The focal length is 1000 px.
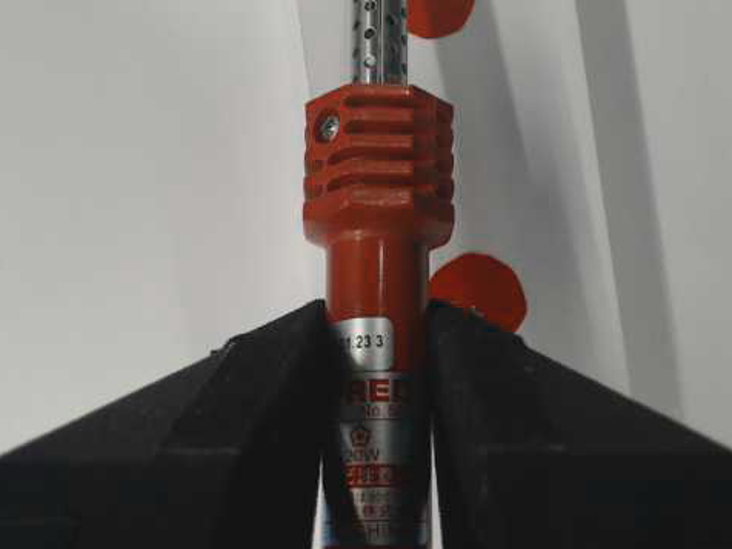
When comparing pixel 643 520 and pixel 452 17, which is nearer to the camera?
pixel 643 520

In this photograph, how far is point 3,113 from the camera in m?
0.227

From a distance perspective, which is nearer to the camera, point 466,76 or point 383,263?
point 383,263

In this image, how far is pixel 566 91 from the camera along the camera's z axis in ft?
0.632

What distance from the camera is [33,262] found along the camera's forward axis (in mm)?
223

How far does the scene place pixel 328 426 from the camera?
0.148 meters

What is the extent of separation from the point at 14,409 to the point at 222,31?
95mm

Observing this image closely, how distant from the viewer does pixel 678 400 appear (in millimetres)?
204

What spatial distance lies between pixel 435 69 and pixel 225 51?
2.30 inches

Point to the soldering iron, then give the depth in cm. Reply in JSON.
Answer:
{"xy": [377, 191], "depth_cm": 15.2}

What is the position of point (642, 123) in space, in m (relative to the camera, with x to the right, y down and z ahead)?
(0.057, -0.031, 0.208)

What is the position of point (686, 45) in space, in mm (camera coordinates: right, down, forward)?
(67, -48, 208)

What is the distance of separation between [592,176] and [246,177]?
7.4cm

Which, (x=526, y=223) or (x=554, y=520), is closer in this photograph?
(x=554, y=520)

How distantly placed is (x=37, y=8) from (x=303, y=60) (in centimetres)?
6.3

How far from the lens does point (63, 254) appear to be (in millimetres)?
223

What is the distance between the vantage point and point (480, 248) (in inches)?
7.30

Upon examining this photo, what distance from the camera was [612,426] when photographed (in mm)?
90
